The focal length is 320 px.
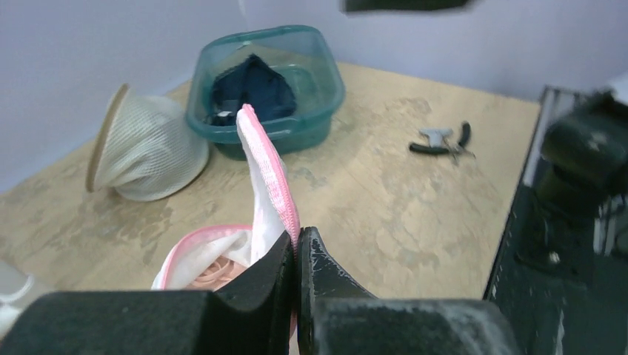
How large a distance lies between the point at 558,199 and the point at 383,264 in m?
0.213

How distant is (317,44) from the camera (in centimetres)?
63.7

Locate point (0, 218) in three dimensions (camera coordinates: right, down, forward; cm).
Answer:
(-48.4, 5.8, 48.0)

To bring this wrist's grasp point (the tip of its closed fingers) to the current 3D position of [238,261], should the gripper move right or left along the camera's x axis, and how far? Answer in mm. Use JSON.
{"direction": "left", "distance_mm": 70}

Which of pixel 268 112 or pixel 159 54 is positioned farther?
pixel 159 54

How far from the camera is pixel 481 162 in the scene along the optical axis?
47.3 centimetres

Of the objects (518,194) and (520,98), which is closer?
(518,194)

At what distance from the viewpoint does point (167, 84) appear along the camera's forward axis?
0.740 m

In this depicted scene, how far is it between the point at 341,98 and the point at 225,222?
24.5 centimetres

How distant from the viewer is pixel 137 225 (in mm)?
446

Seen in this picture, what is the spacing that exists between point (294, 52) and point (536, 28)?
0.461 meters

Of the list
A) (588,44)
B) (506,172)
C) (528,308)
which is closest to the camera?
(528,308)

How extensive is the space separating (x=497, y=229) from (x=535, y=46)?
1.195 feet

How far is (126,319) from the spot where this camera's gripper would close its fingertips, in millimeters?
117

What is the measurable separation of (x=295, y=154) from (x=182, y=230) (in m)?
0.206

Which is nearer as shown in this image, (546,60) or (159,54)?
(546,60)

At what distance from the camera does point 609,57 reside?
0.501 m

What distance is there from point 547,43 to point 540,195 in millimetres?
310

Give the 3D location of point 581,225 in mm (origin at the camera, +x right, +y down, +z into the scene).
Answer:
(303, 51, 362)

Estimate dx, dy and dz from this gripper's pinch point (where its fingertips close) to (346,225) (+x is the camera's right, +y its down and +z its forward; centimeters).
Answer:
(4.5, 3.3, 26.7)

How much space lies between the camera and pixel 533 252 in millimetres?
352

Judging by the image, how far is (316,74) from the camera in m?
0.662

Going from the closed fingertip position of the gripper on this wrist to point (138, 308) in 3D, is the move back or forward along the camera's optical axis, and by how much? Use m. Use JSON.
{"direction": "back", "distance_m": 0.115}

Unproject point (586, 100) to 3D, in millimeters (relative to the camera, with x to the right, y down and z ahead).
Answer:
(264, -78, 310)

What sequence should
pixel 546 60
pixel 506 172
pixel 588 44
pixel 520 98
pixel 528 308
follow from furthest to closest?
pixel 520 98 → pixel 546 60 → pixel 588 44 → pixel 506 172 → pixel 528 308

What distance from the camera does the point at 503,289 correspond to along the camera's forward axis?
0.336 meters

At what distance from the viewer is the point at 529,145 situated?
488 mm
